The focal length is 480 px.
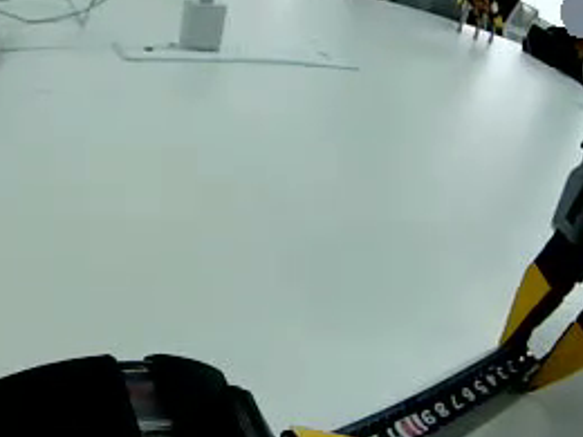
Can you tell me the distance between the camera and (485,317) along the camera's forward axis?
27.6 cm

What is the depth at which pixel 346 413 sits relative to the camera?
7.62 inches

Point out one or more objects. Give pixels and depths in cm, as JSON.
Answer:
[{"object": "blade", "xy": [442, 402], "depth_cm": 19.6}]

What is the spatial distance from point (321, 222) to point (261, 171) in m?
0.059

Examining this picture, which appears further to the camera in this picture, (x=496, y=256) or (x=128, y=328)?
(x=496, y=256)

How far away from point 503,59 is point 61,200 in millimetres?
1288

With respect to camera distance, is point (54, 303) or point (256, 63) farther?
point (256, 63)

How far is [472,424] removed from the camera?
0.661 feet

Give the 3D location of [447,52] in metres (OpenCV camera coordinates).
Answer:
(0.356, -0.336, 0.937)

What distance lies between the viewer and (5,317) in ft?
0.557

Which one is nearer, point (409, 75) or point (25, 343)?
point (25, 343)

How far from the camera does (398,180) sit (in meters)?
0.377

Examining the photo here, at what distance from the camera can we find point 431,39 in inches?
39.80

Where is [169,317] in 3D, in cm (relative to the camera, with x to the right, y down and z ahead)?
(-5.3, 4.4, 20.2)

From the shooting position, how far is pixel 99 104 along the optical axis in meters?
0.338

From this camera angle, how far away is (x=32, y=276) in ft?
0.628

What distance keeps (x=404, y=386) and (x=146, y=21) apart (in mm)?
526

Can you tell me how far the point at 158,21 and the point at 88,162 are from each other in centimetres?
36.3
